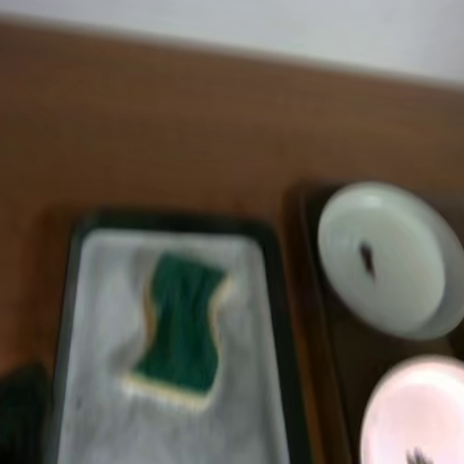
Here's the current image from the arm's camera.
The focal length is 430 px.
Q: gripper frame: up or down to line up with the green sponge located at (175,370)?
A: down
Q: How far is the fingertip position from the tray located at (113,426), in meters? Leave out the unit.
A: 0.283
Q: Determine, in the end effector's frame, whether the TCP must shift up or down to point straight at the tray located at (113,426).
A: down
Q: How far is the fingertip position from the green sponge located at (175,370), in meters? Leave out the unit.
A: 0.263
